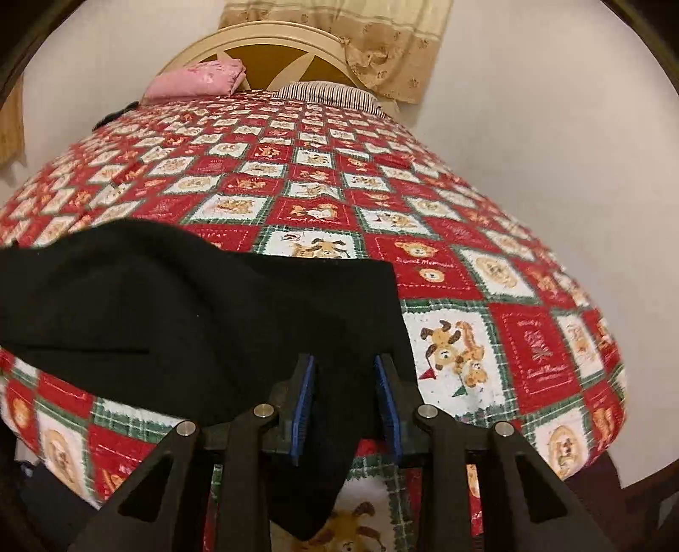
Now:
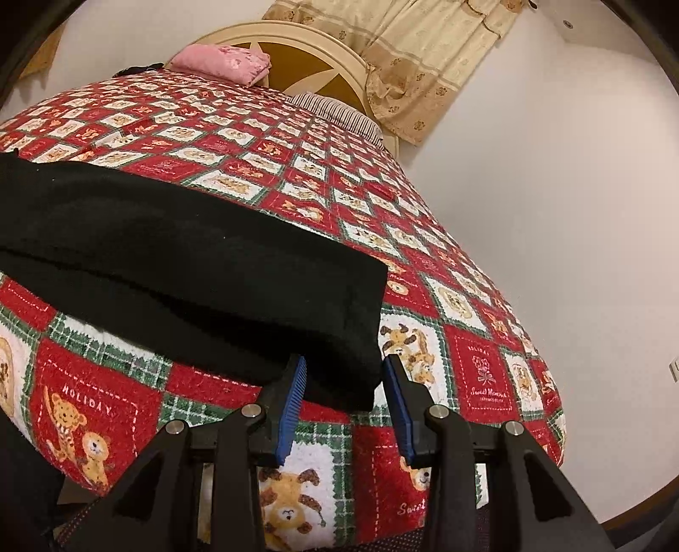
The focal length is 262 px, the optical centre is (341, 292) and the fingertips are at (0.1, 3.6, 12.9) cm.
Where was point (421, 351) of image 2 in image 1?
[468, 348]
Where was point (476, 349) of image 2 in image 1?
[527, 322]
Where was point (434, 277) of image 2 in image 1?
[469, 247]
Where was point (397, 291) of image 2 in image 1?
[432, 279]
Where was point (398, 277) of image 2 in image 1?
[430, 262]
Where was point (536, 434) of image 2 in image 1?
[598, 400]
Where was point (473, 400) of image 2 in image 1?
[530, 384]
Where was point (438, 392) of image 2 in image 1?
[492, 388]
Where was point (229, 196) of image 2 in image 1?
[232, 221]
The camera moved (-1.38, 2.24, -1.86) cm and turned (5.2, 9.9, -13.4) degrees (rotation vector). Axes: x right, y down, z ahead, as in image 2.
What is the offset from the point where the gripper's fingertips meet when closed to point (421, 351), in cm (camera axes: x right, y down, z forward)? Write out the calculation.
Same point in image 1: (468, 348)
Lens distortion: too large to triangulate
Estimated depth ≈ 17.4 cm
Right of the camera ≈ 5.6 cm
Down from the camera ≈ 4.1 cm
From the fingertips = (right, down, depth) − fingertips = (5.6, 4.1, 17.4) − (0.1, 3.6, 12.9) = (5.5, 0.5, 4.5) cm
Between the fingers? no
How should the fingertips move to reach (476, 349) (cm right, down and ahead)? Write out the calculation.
Same point in image 1: (527, 322)
Lens distortion: too large to triangulate
Estimated depth ≈ 22.3 cm
Right of the camera ≈ 12.9 cm
Down from the camera ≈ 5.4 cm
From the fingertips = (right, down, depth) − fingertips = (12.9, 5.4, 22.3) − (0.1, 3.6, 12.9) = (12.8, 1.8, 9.4) cm
Between the fingers? no
